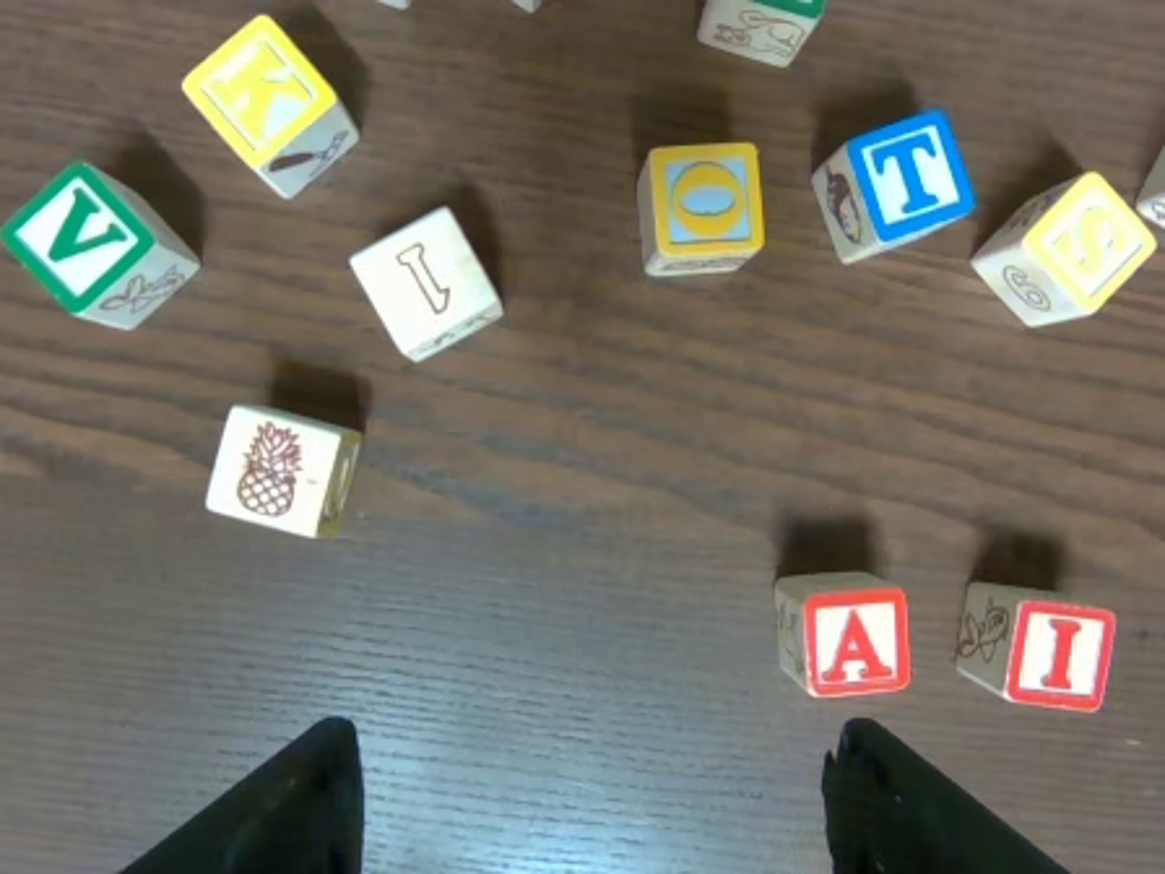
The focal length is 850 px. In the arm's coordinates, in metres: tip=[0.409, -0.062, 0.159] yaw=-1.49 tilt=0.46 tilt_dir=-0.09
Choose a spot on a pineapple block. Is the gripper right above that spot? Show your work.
Pineapple block: pixel (279, 485)
Going straight down, the gripper lands at: (540, 574)
Gap right in the picture ~ -0.071 m
Gap up in the picture ~ 0.028 m
Picture right, in the arm's axes = (cos(yaw), sin(yaw)) = (cos(-1.49), sin(-1.49)) = (0.081, -0.997)
Picture up, in the arm's axes = (-sin(yaw), cos(yaw)) = (0.997, 0.081)
Move = gap right * picture right + gap up * picture up = -0.071 * (0.081, -0.997) + 0.028 * (0.997, 0.081) = (0.022, 0.073) m
Goal = tip + move = (0.409, -0.062) + (0.022, 0.073) = (0.431, 0.011) m
Length of the move = sqrt(0.022**2 + 0.073**2) = 0.076 m
Lined up (within 0.02 m)? 0.076 >= 0.02, so no
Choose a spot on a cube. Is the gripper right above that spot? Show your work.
Cube: pixel (89, 235)
Going straight down, the gripper lands at: (540, 574)
Gap right in the picture ~ -0.119 m
Gap up in the picture ~ 0.093 m
Picture right, in the arm's axes = (cos(yaw), sin(yaw)) = (cos(-1.49), sin(-1.49)) = (0.081, -0.997)
Picture up, in the arm's axes = (-sin(yaw), cos(yaw)) = (0.997, 0.081)
Move = gap right * picture right + gap up * picture up = -0.119 * (0.081, -0.997) + 0.093 * (0.997, 0.081) = (0.083, 0.126) m
Goal = tip + move = (0.409, -0.062) + (0.083, 0.126) = (0.492, 0.064) m
Length of the move = sqrt(0.083**2 + 0.126**2) = 0.151 m
Lined up (within 0.02 m)? 0.151 >= 0.02, so no
